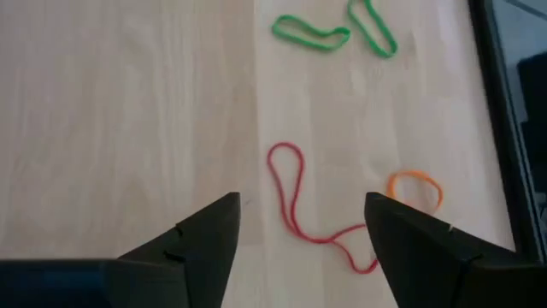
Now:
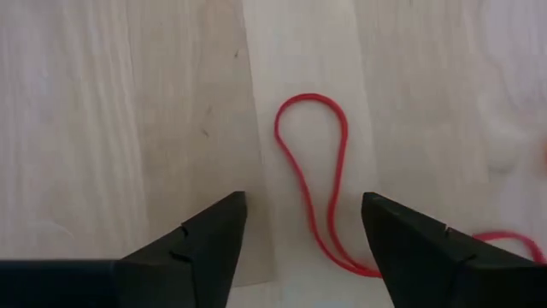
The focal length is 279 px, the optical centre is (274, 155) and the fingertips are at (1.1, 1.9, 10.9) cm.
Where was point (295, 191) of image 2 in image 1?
[276, 194]
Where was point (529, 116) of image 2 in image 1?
[381, 168]
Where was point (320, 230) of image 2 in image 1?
[287, 216]
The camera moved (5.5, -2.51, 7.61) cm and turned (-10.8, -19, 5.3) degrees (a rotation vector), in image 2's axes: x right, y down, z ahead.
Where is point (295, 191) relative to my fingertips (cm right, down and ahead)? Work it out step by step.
Match in image 1: (276, 194)
Lens distortion: small
Corrected for the turn = (276, 194) rotated by (10.8, 19, -5.3) degrees = (373, 137)
Disparity in x = 373 - 295 = 78 px
Pixels from centre = 373 - 274 = 99 px
Depth = (focal length · move right - pixels from centre · move ahead) / disparity = (279 · 5.5 - 99 · 7.61) / 78 = (1534.5 - 753.39) / 78 = 781.11 / 78 = 10.0 cm
Right of the camera = (x - centre x) · depth / focal length = (295 - 274) · 10.0 / 279 = 0.8 cm
Down from the camera = (y - centre y) · depth / focal length = (191 - 155) · 10.0 / 279 = 1.3 cm
From the fingertips = (right, down, depth) - fingertips = (0.8, 1.3, 10.0) - (1.1, 1.9, 10.9) = (-0.3, -0.6, -0.9) cm
If I closed now, would that point be between the fingertips? yes
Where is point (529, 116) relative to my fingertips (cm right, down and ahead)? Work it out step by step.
Match in image 1: (381, 168)
Lens distortion: small
Corrected for the turn = (381, 168) rotated by (10.8, 19, -5.3) degrees = (509, 94)
Disparity in y = 94 - 116 = -22 px
Pixels from centre = 94 - 155 = -61 px
Depth = (focal length · move down - pixels from centre · move ahead) / disparity = (279 · (-2.51) - (-61) · 7.61) / (-22) = (-700.29 - (-464.21)) / (-22) = -236.08 / (-22) = 10.7 cm
Right of the camera = (x - centre x) · depth / focal length = (529 - 274) · 10.7 / 279 = 9.8 cm
Down from the camera = (y - centre y) · depth / focal length = (116 - 155) · 10.7 / 279 = -1.5 cm
From the fingertips = (right, down, depth) - fingertips = (9.8, -1.5, 10.7) - (1.1, 1.9, 10.9) = (8.7, -3.4, -0.2) cm
If I closed now, would that point be between the fingertips? no
